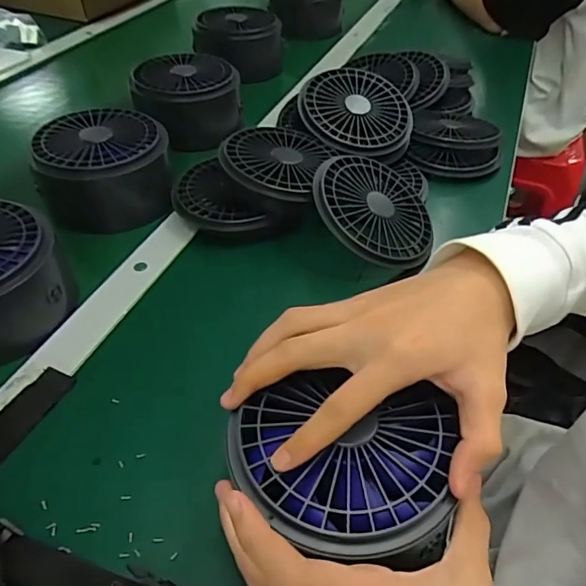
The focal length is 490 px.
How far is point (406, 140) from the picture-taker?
579mm

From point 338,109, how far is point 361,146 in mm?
54

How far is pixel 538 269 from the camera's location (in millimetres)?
295

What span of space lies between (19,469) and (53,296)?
0.461ft

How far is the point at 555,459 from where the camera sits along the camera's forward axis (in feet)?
1.353

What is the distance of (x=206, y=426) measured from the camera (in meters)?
0.370

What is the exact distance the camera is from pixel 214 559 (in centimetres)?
29.2

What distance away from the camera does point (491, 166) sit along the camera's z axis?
0.590 metres

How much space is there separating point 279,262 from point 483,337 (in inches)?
10.02

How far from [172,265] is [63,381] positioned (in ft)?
0.507

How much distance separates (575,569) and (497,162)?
0.439 metres

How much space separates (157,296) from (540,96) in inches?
38.15

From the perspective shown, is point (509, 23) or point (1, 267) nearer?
point (1, 267)

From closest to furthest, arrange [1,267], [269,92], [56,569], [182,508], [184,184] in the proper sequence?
[56,569] → [182,508] → [1,267] → [184,184] → [269,92]

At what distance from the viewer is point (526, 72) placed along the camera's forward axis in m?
0.868

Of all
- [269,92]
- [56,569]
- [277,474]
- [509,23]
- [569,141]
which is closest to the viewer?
[277,474]

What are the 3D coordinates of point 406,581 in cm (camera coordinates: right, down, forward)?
(5.4, 13.7, 22.3)

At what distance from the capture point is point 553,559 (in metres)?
0.385

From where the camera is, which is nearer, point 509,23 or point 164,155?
point 164,155

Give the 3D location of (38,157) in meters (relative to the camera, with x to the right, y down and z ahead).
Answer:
(-0.231, -0.122, 0.472)

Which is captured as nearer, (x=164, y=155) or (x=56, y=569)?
(x=56, y=569)

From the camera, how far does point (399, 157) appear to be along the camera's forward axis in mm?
578

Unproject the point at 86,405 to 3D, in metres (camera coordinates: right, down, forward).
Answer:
(-0.151, 0.083, 0.363)
